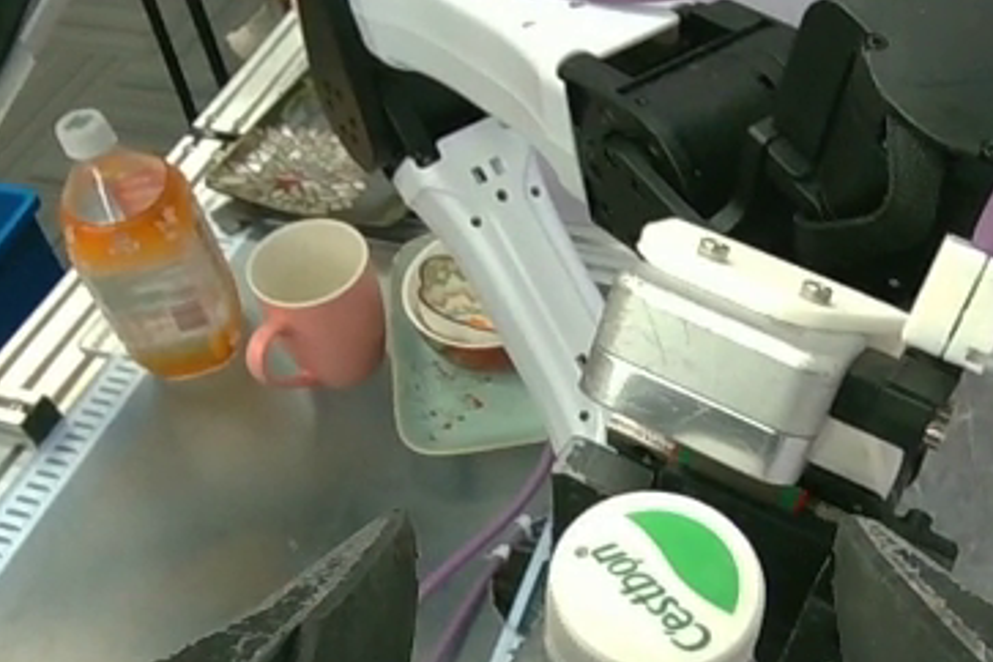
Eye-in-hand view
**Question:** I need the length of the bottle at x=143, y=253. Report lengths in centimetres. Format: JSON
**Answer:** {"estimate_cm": 19.9}

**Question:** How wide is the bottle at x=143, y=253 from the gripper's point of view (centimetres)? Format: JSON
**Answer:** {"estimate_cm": 8.9}

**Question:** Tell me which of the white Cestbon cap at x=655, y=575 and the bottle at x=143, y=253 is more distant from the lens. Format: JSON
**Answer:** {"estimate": "bottle"}

